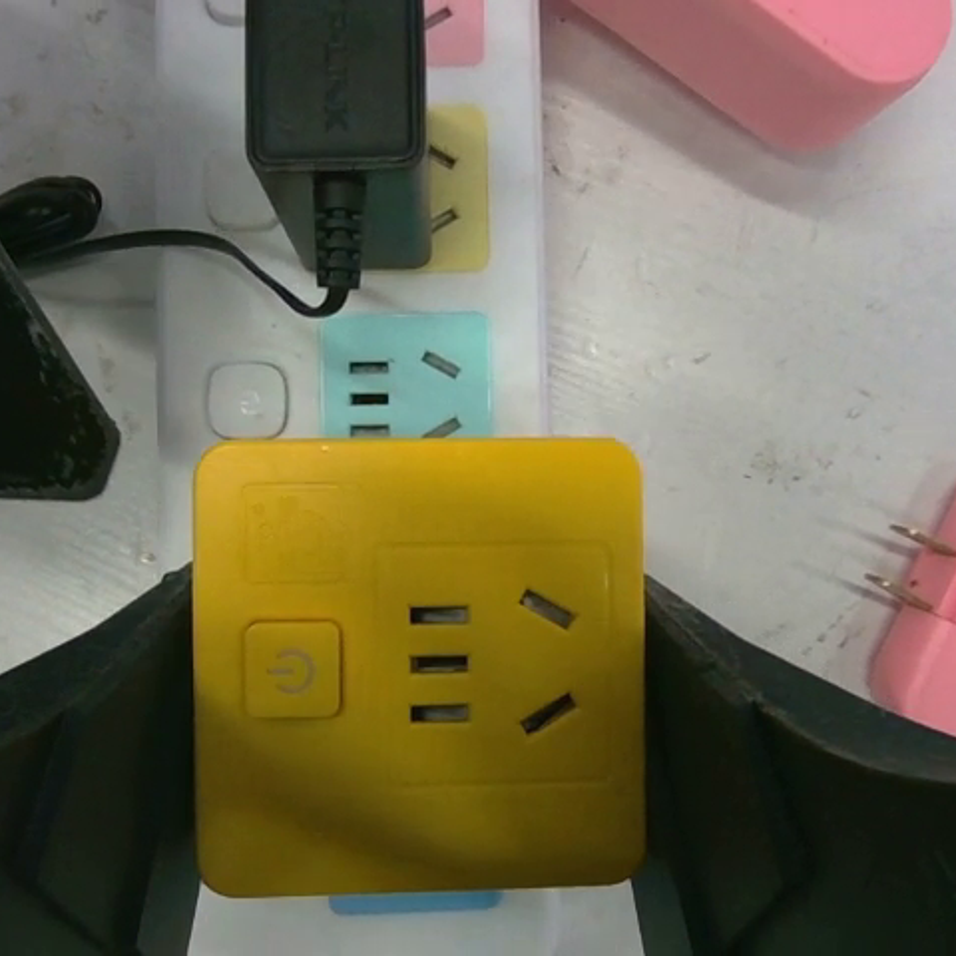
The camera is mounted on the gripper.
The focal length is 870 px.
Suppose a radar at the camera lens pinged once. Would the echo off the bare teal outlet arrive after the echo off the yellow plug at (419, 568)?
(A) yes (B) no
A
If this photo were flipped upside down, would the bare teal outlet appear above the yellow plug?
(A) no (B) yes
A
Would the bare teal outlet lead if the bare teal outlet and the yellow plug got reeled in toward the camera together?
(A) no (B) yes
A
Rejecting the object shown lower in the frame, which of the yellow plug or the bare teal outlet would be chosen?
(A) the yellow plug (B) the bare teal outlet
B
